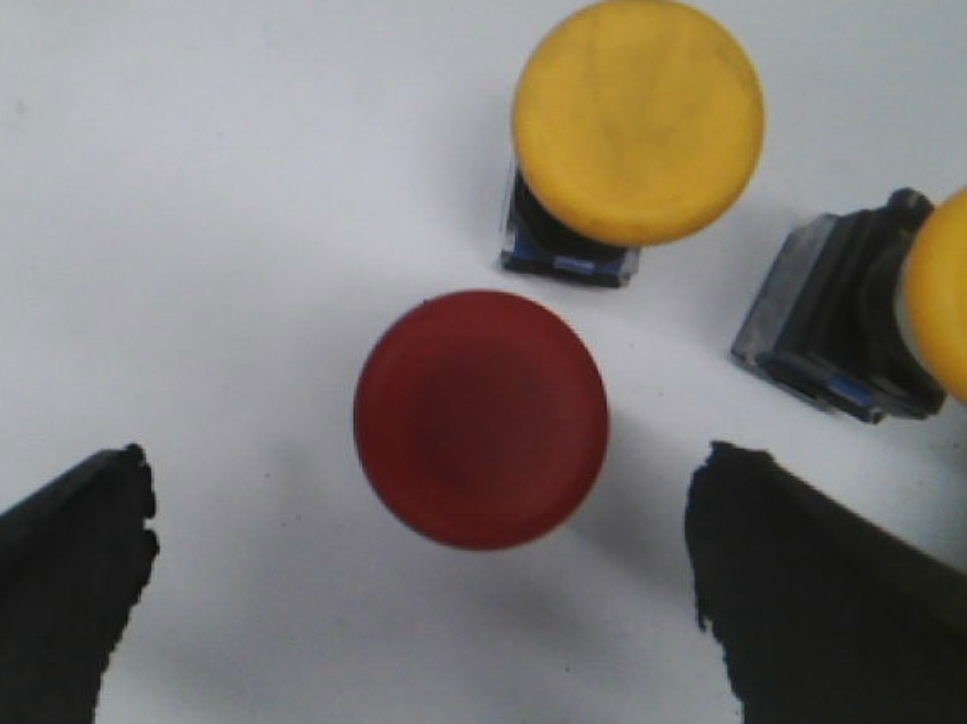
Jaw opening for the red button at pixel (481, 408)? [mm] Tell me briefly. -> I'd estimate 38 mm.
